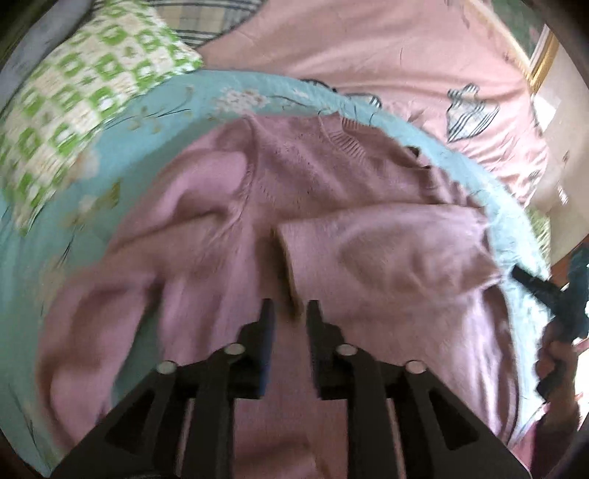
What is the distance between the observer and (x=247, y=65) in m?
0.28

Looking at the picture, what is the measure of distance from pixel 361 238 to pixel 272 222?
89mm

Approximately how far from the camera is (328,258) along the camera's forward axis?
0.20 meters

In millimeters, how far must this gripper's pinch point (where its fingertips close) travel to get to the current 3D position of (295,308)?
38

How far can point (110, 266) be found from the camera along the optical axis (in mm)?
113

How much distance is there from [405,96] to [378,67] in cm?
8.8

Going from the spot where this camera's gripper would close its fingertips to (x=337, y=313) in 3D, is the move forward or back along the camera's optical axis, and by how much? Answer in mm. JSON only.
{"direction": "forward", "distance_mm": 45}

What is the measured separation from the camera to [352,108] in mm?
316

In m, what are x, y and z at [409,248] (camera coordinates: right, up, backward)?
(0.134, -0.001, -0.229)

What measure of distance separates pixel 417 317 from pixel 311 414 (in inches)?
5.45

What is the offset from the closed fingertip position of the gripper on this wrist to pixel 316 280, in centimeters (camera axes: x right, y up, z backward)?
(2.2, 0.8, -5.1)

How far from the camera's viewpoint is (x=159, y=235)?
141 mm

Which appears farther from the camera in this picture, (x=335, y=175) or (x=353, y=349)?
(x=335, y=175)

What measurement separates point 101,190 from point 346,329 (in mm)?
270

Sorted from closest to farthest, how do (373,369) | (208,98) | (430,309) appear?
(373,369), (430,309), (208,98)

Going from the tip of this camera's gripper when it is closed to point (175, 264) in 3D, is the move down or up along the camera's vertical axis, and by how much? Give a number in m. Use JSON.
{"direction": "up", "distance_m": 0.024}

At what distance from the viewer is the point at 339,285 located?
7.36 inches

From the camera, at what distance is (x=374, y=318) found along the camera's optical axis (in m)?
0.18

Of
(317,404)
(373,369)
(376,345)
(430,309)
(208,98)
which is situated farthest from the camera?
(208,98)

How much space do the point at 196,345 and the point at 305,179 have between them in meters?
0.18

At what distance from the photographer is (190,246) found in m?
0.15

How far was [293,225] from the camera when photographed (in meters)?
0.20

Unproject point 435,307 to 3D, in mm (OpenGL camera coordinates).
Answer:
(160, -66, -207)

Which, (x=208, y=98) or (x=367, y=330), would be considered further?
(x=208, y=98)

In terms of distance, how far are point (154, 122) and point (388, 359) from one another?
35.4 cm

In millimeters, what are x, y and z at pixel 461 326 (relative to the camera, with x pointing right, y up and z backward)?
(211, -96, -207)

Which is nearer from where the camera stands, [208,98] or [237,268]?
[237,268]
